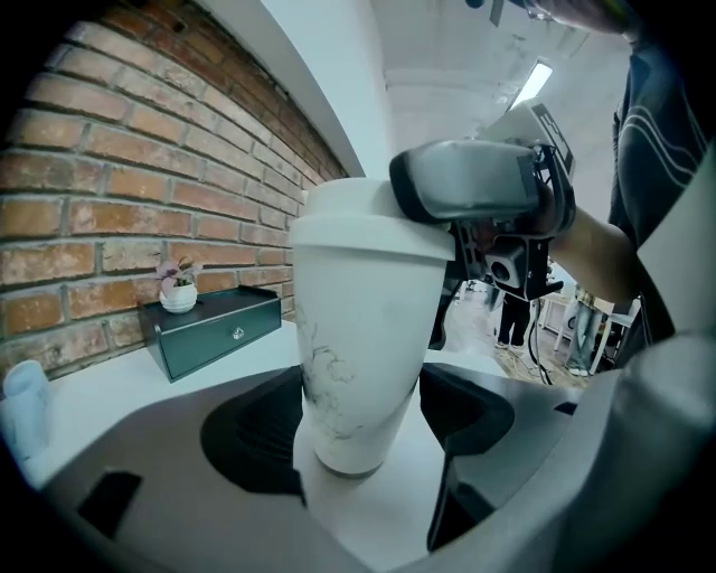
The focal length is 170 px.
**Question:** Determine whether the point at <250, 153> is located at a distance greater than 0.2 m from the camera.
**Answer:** Yes

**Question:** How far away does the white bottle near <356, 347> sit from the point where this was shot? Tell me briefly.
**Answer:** 0.058 m from the camera.

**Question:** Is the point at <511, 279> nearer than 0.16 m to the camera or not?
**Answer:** Yes

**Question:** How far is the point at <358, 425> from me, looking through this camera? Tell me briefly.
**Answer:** Roughly 0.069 m from the viewpoint.

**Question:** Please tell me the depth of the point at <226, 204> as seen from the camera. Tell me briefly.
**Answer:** I'd say 0.309 m.

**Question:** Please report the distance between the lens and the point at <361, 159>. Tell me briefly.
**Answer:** 0.765 m from the camera.

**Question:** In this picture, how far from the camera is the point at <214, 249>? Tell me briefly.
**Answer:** The camera is 0.301 m from the point at <214, 249>.

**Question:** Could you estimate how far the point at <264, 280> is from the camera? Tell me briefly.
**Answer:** Looks like 0.473 m.

